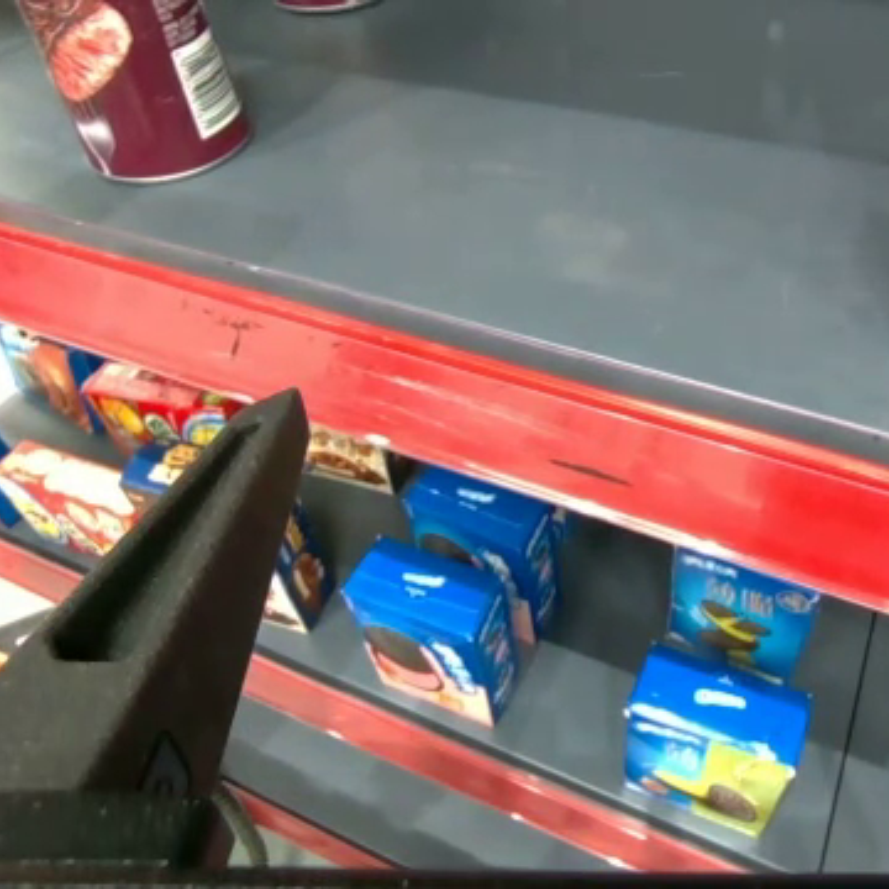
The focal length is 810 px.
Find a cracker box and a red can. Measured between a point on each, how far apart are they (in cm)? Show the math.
Cracker box: pixel (719, 724), depth ≈ 45.9 cm
Red can: pixel (137, 65), depth ≈ 29.2 cm
Difference in the image plane ≈ 38.6 cm
Depth difference = 45.9 - 29.2 = 16.7 cm
Total distance = √(difference in the image plane² + depth difference²) = √(38.6² + 16.7²) = 42.1 cm
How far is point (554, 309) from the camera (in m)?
0.263
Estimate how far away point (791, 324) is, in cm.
25.3
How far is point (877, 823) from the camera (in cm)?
54.7
